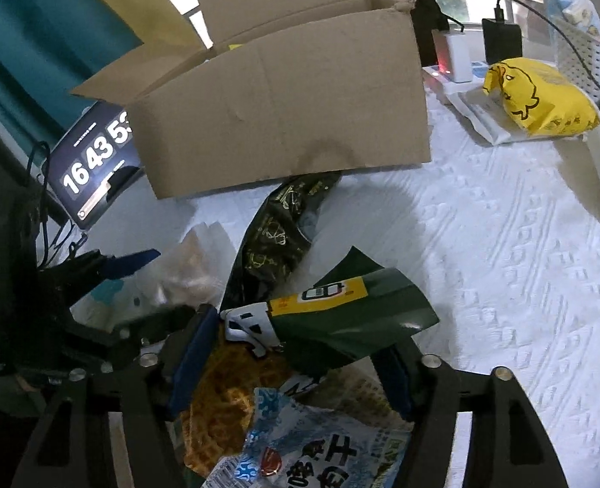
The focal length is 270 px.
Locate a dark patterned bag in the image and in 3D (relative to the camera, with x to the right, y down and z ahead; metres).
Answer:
(280, 236), at (-0.013, -0.005, 0.176)

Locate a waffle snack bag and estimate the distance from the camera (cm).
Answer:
(219, 395), 10.0 cm

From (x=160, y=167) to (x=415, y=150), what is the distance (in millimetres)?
223

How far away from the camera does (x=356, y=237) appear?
18.1 cm

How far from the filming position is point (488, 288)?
4.90 inches

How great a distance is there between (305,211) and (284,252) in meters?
0.034

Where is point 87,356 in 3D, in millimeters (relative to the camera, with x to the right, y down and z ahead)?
(-109, 60, 95)

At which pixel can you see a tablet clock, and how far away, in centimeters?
(93, 162), 35.0 centimeters

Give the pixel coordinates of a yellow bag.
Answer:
[539, 97]

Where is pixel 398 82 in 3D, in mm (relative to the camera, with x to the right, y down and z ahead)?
(65, -104, 141)

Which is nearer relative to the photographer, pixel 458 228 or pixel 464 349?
pixel 464 349

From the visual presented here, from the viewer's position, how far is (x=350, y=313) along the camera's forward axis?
3.45 inches

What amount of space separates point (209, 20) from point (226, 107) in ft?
0.980

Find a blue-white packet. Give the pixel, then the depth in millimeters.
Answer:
(315, 451), 78 millimeters

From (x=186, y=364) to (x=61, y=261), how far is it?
48.5cm

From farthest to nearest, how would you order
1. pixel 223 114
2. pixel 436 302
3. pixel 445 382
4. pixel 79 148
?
1. pixel 79 148
2. pixel 223 114
3. pixel 436 302
4. pixel 445 382

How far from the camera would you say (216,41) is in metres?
0.320

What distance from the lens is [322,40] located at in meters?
0.136

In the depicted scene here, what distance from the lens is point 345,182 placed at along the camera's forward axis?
0.215m

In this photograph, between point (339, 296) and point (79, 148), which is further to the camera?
point (79, 148)

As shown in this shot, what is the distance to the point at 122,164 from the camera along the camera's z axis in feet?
1.219

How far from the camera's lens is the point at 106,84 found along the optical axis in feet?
0.691
